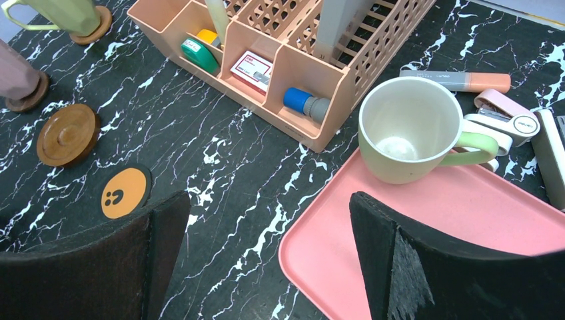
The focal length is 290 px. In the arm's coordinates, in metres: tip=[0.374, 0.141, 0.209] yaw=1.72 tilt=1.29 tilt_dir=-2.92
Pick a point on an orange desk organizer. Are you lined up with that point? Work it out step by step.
Orange desk organizer: pixel (273, 25)
Spot straight below the gripper: (314, 244)
Gap right in the image ≈ -0.044 m
Gap up in the image ≈ 0.320 m
Image right, in the arm's axes = (cos(yaw), sin(yaw)) = (cos(1.72), sin(1.72)) = (-0.149, 0.989)
Image up, in the arm's axes = (-sin(yaw), cos(yaw)) = (-0.989, -0.149)
Move = gap right * image right + gap up * image up = -0.044 * (-0.149, 0.989) + 0.320 * (-0.989, -0.149) = (-0.310, -0.091) m
New position = tip + move = (0.374, 0.141) + (-0.310, -0.091) = (0.064, 0.050) m
Length of the move = sqrt((-0.310)^2 + (-0.091)^2) = 0.323 m
Lined up (within 0.02 m)? 0.323 >= 0.02, so no
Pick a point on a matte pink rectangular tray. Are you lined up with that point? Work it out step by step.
Matte pink rectangular tray: pixel (462, 200)
Spot straight below the gripper: (314, 244)
Gap right in the image ≈ 0.157 m
Gap up in the image ≈ 0.038 m
Image right, in the arm's axes = (cos(yaw), sin(yaw)) = (cos(1.72), sin(1.72)) = (-0.149, 0.989)
Image up, in the arm's axes = (-sin(yaw), cos(yaw)) = (-0.989, -0.149)
Move = gap right * image right + gap up * image up = 0.157 * (-0.149, 0.989) + 0.038 * (-0.989, -0.149) = (-0.061, 0.150) m
New position = tip + move = (0.374, 0.141) + (-0.061, 0.150) = (0.313, 0.291) m
Length of the move = sqrt((-0.061)^2 + 0.150^2) = 0.162 m
Lined up (within 0.02 m)? 0.162 >= 0.02, so no
